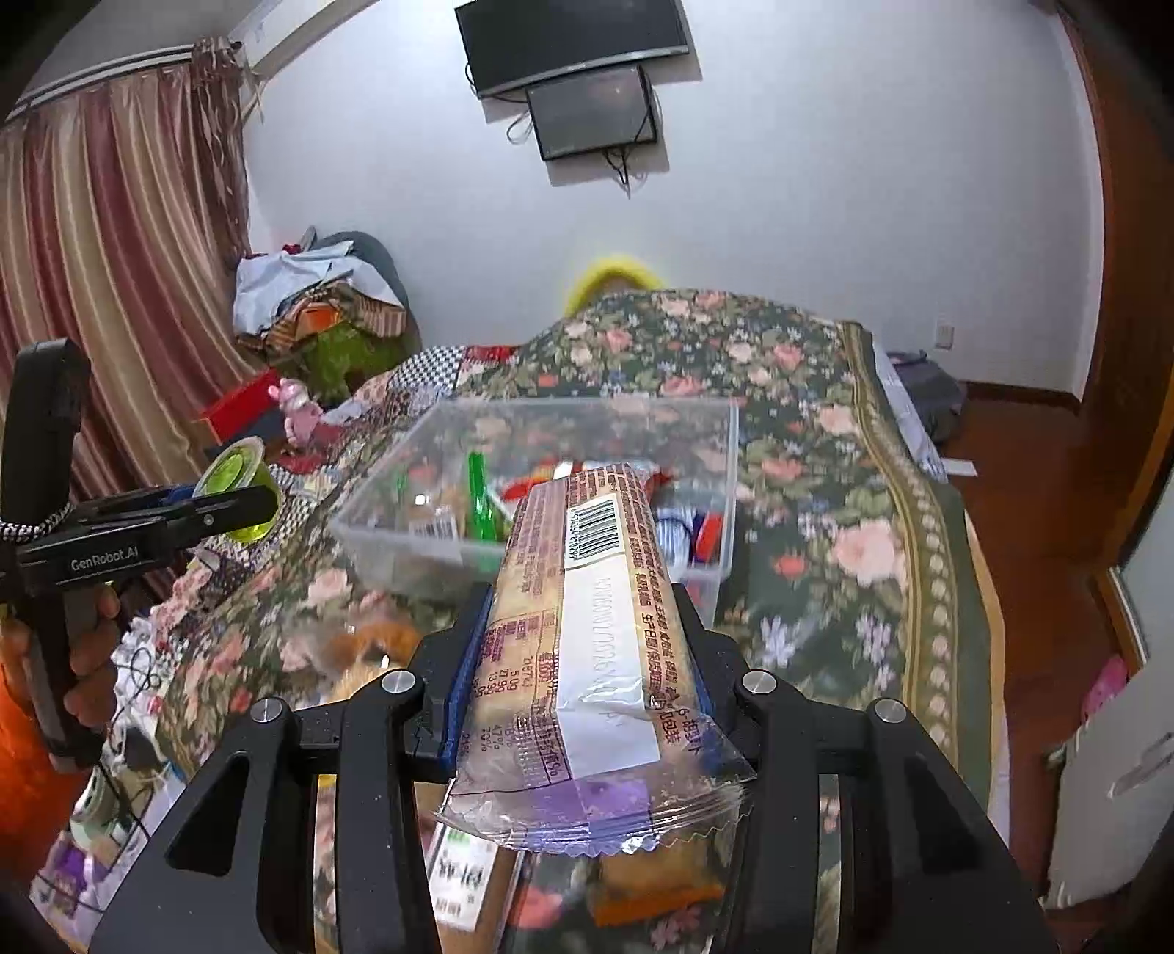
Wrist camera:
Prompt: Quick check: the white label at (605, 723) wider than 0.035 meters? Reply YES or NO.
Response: NO.

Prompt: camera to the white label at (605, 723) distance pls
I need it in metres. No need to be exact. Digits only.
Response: 0.06

